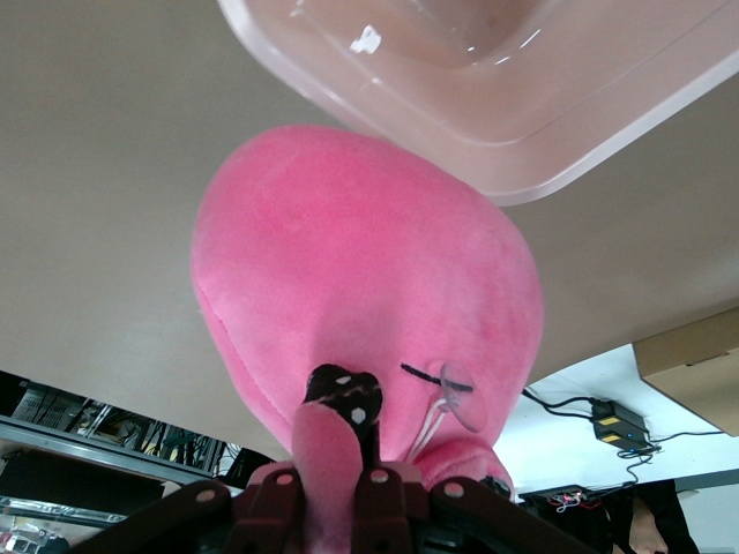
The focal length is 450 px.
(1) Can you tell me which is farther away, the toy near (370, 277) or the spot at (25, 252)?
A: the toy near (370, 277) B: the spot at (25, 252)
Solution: B
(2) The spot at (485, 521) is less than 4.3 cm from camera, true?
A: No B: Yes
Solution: A
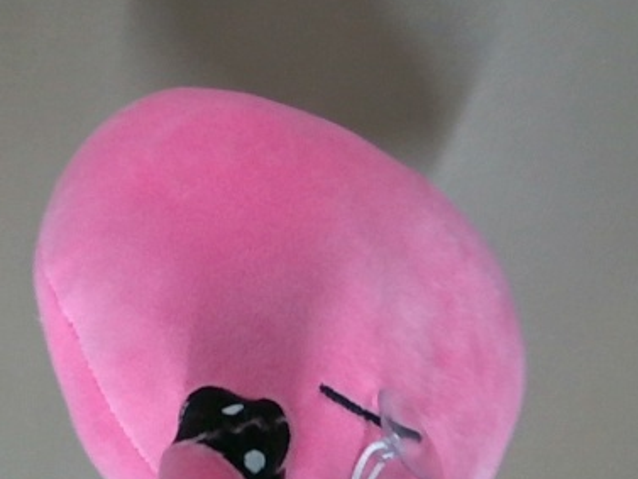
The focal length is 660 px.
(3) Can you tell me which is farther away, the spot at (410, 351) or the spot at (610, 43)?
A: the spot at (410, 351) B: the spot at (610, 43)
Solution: B
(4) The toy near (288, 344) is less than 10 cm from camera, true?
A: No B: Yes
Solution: A
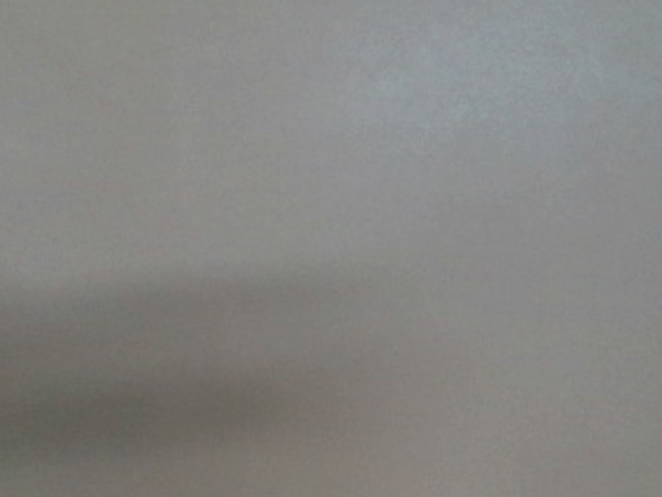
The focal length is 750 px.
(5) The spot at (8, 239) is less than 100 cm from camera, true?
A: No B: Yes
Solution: B
